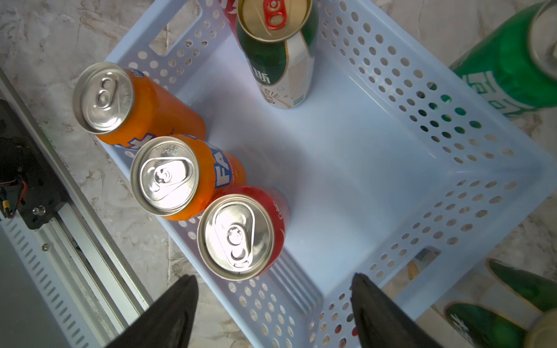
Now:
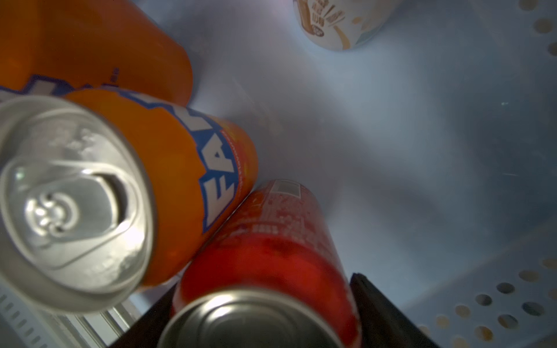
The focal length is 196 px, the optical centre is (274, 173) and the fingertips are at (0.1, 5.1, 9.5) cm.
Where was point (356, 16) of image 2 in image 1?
[285, 95]
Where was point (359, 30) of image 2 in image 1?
[290, 99]
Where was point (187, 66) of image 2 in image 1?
[203, 124]
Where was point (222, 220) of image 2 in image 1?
[222, 192]
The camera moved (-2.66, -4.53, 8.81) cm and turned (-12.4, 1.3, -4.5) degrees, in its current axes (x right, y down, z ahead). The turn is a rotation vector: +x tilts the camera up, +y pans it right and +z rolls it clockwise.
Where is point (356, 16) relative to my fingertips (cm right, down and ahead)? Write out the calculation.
In image 1: (285, 95)
Lens distortion: small
Corrected for the turn = (285, 95) rotated by (12.4, -1.3, 4.5) degrees = (290, 42)
Shift in x = 290 - 356 = -66 px
Pixels from centre = 290 - 274 = 16 px
Depth = (focal length * move right - pixels from centre * move ahead) / shift = (196 * (-2.66) - 16 * 8.81) / (-66) = (-521.36 - 140.96) / (-66) = -662.32 / (-66) = 10.0 cm
Right of the camera: about 4.2 cm
Down from the camera: about -7.5 cm
From the fingertips = (right, down, depth) - fingertips = (4.2, -7.5, 10.0) - (0.1, 5.1, 9.5) = (4.1, -12.6, 0.5) cm
Would the fingertips close on that exact spot? no
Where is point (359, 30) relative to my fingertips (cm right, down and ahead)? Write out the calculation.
In image 1: (290, 99)
Lens distortion: small
Corrected for the turn = (290, 99) rotated by (12.4, -1.3, 4.5) degrees = (295, 47)
Shift in x = 295 - 359 = -64 px
Pixels from centre = 295 - 274 = 21 px
Depth = (focal length * move right - pixels from centre * move ahead) / shift = (196 * (-2.66) - 21 * 8.81) / (-64) = (-521.36 - 185.01) / (-64) = -706.37 / (-64) = 11.0 cm
Right of the camera: about 4.8 cm
Down from the camera: about -7.5 cm
From the fingertips = (right, down, depth) - fingertips = (4.8, -7.5, 11.0) - (0.1, 5.1, 9.5) = (4.7, -12.6, 1.5) cm
Would the fingertips close on that exact spot? no
